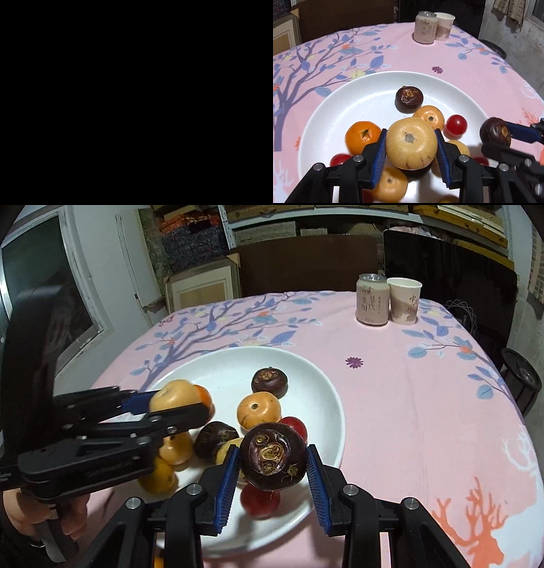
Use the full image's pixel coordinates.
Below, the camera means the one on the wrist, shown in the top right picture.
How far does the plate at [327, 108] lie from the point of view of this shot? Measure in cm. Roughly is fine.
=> around 17 centimeters
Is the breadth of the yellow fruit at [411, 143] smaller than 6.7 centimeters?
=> yes
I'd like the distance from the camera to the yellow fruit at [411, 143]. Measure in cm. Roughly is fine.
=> around 9 centimeters
